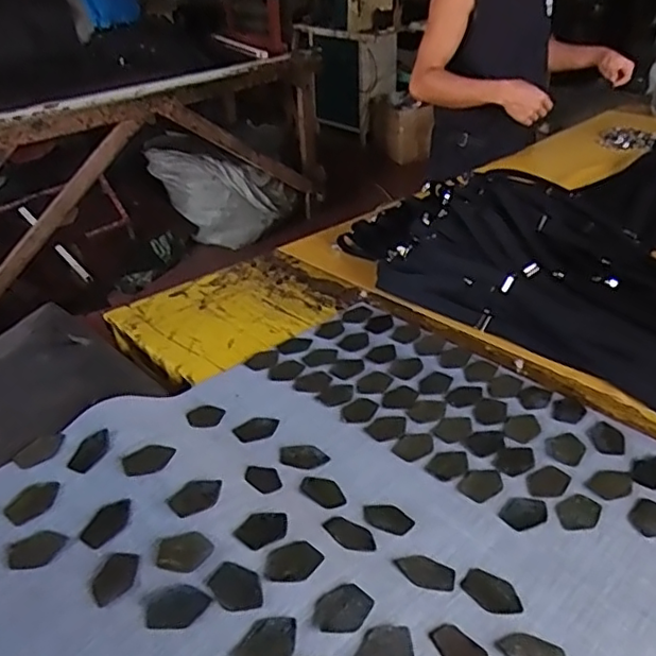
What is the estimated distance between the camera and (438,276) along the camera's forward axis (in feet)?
3.418

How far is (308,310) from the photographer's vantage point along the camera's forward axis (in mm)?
1034

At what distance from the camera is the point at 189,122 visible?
274.1cm

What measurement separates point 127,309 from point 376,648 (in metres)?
0.701

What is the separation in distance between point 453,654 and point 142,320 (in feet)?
2.262

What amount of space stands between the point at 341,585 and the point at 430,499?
16.3 centimetres

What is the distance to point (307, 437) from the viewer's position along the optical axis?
2.507 feet

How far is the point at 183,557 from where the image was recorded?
580 millimetres

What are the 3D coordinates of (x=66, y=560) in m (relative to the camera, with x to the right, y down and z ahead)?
(-0.250, 0.223, 0.598)

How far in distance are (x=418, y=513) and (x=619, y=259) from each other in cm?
61.1

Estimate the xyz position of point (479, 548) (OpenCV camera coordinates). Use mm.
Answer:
(151, 220, 626)

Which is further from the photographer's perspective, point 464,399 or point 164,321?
point 164,321

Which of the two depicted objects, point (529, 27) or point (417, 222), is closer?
point (417, 222)

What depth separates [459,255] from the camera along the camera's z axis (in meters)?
1.050

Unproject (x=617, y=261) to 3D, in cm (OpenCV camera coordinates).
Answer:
(47.3, -10.8, 102.4)

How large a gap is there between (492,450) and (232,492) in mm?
313

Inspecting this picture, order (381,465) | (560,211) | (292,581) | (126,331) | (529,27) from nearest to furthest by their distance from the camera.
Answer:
(292,581) < (381,465) < (126,331) < (560,211) < (529,27)

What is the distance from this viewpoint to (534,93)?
148.4 centimetres

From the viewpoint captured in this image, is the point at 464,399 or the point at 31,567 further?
the point at 464,399

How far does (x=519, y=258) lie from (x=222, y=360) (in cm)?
50.9

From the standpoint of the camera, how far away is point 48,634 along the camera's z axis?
0.532m

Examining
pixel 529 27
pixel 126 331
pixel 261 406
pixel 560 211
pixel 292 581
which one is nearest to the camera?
pixel 292 581

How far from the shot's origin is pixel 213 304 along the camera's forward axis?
3.487ft
